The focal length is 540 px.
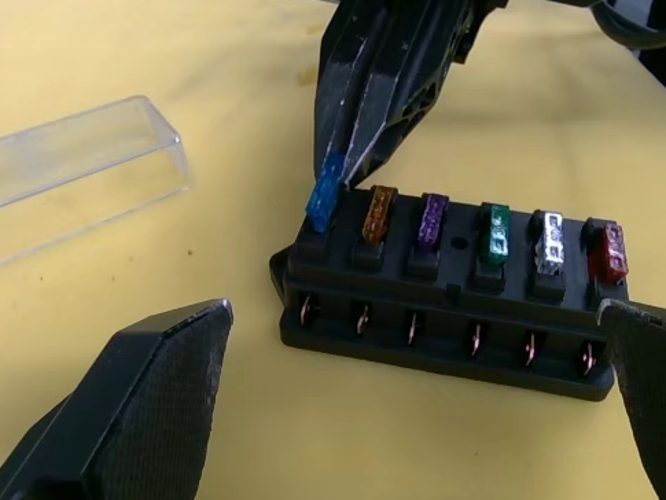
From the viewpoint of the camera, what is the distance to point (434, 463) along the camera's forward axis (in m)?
0.14

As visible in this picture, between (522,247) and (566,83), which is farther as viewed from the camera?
(566,83)

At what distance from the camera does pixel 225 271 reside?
0.18 meters

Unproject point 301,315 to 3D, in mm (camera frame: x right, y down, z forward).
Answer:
(-9, 19, 155)

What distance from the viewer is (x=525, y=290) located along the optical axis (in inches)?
5.59

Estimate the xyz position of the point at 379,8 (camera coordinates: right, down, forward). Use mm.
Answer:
(14, -71, 162)

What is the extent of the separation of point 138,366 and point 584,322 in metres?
0.11

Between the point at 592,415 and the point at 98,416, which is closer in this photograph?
the point at 98,416

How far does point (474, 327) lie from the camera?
0.483 feet

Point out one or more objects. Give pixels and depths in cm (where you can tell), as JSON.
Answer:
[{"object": "clear cover", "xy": [50, 191]}, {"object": "black fuse box", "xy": [455, 296], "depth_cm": 14.6}]

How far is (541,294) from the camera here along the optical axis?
0.14 m

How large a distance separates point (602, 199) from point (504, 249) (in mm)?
88

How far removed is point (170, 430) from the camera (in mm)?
75

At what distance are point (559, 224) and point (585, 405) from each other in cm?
5.2

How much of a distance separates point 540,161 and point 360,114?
108 mm

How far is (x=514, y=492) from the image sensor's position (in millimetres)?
130

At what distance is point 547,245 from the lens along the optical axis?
145 mm
